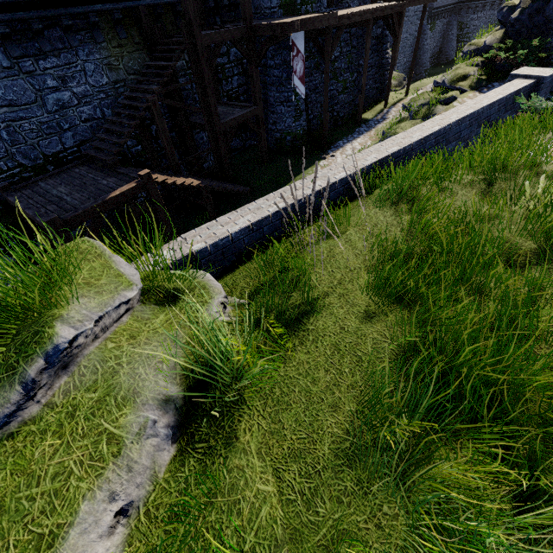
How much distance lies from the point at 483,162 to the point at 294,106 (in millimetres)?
14158

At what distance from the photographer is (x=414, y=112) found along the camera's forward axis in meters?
14.3

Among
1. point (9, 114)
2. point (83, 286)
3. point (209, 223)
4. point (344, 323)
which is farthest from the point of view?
point (9, 114)

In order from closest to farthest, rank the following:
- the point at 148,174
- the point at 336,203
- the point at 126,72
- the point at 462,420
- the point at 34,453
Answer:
1. the point at 34,453
2. the point at 462,420
3. the point at 336,203
4. the point at 148,174
5. the point at 126,72

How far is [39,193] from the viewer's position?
9.04 metres

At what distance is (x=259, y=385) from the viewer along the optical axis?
226 cm

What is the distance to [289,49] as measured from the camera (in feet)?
47.9

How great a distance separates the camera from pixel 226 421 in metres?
2.10

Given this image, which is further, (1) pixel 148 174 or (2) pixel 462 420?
(1) pixel 148 174

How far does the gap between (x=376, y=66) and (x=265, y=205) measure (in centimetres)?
2320

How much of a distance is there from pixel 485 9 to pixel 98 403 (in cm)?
5665

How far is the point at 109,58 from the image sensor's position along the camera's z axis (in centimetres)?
1134

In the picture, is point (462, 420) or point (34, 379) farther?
point (462, 420)

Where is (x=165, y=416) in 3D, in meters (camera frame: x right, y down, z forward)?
(-0.83, 1.04, 2.07)

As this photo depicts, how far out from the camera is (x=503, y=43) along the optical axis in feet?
50.3

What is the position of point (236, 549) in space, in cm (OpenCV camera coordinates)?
(-23, 156, 159)

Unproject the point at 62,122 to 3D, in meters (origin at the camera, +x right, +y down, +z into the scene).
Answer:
(-8.45, -6.10, 10.93)

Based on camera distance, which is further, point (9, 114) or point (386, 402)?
point (9, 114)

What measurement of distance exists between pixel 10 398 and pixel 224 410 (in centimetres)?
133

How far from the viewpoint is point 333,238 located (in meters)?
3.84

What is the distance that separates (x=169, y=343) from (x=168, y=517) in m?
1.19

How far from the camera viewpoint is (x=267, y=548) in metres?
1.62

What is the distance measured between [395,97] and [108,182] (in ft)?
80.0
